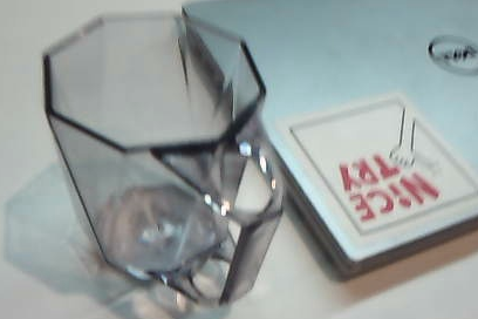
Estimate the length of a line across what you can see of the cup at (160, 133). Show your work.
True span ≈ 12.6 cm
Edges: (140, 16), (189, 297)
Span in the image = √((189 − 140)² + (297 − 16)²) = 285 px
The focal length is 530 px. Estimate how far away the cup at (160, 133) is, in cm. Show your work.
Depth = focal length × true span ÷ span in the image = 530 × 12.6 ÷ 285 = 23.4 cm
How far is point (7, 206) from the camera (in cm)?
26.8
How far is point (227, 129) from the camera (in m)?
0.179
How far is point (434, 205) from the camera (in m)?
0.273
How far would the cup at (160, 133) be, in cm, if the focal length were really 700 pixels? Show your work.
Depth = focal length × true span ÷ span in the image = 700 × 12.6 ÷ 285 = 30.9 cm
